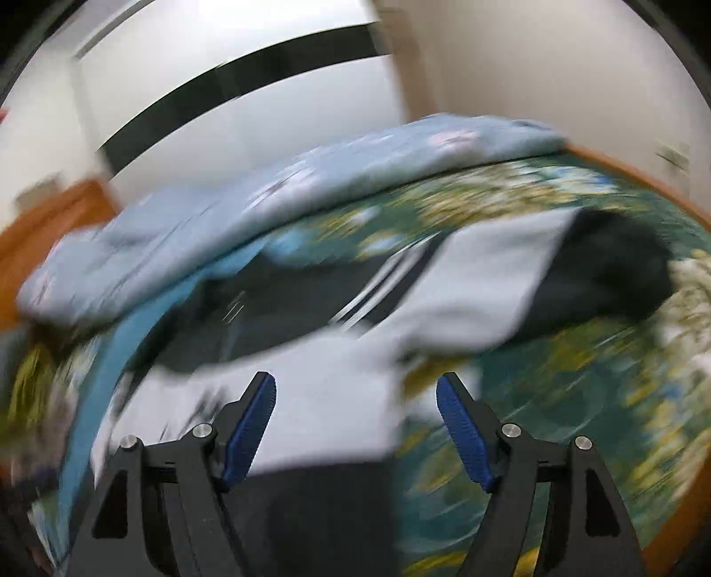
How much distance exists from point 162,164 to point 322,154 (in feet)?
4.204

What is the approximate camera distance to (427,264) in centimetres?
28.3

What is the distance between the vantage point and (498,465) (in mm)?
60

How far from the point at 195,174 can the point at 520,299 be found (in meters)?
1.901

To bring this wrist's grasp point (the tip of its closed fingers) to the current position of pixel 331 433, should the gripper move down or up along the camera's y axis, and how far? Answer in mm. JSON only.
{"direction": "down", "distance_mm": 58}

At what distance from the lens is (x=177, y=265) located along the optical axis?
0.555m

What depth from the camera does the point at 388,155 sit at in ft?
1.839

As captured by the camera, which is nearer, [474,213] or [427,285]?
[427,285]

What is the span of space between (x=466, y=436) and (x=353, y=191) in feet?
1.838

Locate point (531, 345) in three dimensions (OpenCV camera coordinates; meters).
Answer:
(0.153, 0.035, 0.200)

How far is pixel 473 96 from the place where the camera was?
195.3 cm

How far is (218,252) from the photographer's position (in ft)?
1.868

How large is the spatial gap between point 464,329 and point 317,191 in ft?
1.502

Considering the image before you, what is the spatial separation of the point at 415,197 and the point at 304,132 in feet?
4.567

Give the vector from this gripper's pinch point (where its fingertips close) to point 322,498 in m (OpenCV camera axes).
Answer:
(-0.022, 0.091, 0.018)

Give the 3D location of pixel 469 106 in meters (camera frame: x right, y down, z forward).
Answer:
(1.210, -2.110, 2.118)

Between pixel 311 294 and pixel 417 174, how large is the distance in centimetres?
41.0

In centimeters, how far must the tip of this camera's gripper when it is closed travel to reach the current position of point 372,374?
8.5

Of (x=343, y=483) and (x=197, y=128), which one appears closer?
(x=343, y=483)

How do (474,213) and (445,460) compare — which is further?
(474,213)

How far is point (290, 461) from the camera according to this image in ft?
0.579

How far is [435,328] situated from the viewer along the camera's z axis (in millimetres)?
225

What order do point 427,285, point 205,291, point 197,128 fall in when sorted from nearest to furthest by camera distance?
point 427,285 → point 205,291 → point 197,128

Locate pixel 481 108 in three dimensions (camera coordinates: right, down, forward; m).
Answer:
(1.269, -1.987, 1.989)

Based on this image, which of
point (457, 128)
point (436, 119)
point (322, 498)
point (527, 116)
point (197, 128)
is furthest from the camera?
point (527, 116)

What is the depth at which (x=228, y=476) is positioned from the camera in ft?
0.193

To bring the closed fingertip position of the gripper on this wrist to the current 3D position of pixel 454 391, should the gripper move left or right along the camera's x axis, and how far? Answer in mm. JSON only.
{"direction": "right", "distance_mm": 37}
